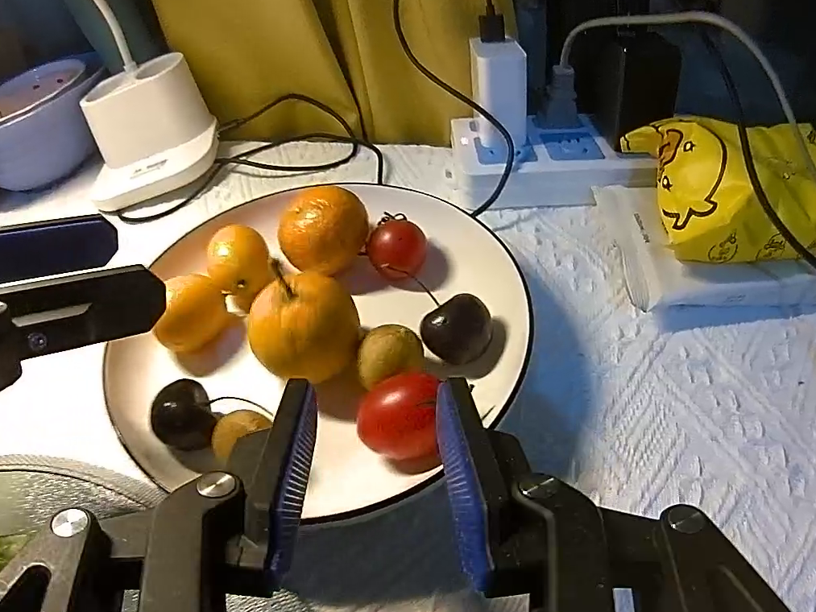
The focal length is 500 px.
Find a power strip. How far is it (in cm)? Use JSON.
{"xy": [559, 165], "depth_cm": 26.5}
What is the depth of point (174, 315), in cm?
19.9
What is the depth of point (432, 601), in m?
0.13
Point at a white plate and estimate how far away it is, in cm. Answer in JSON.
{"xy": [353, 481], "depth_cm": 16.1}
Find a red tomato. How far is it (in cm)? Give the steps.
Pixel: (398, 412)
Endpoints: (396, 460), (399, 374)
Size in the image = √((399 − 396)² + (460 − 374)²) = 86 px
Real size ≈ 2.9 cm
Depth = focal length × real size / size in the image = 500 × 2.9 / 86 = 16.9 cm
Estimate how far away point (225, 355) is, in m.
0.21
